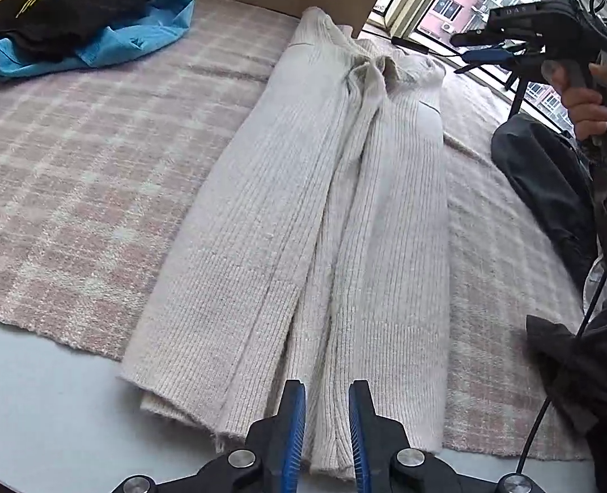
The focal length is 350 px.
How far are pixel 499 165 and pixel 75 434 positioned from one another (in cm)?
51.3

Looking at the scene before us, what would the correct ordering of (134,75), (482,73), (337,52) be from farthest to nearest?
1. (482,73)
2. (337,52)
3. (134,75)

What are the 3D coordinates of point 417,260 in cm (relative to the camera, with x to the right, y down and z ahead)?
(8.4, 0.9, 24.8)

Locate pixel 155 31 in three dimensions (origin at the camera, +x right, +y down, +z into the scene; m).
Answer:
(-0.173, -0.253, 0.322)

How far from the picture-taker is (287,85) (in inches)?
11.80

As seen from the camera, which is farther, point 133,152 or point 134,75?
point 134,75

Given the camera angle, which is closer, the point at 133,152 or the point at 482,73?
the point at 133,152

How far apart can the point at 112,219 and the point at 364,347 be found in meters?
0.176

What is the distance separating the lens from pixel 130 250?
0.195 meters

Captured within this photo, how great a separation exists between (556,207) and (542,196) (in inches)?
0.88

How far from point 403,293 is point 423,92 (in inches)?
12.54

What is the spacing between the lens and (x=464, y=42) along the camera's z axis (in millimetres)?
304

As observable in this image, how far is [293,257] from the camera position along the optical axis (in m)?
0.198

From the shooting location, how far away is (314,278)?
0.206m

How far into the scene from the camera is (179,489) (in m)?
0.063

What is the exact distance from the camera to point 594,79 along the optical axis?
181 millimetres

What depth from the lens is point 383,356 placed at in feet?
0.632

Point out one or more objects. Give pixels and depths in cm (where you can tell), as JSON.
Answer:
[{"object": "pink plaid cloth", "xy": [28, 187]}, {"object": "ring light", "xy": [601, 0]}, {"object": "black garment", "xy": [73, 0]}, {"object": "blue garment", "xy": [131, 36], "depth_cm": 30.6}, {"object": "cream ribbed sweater", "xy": [279, 233], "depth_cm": 20.3}]
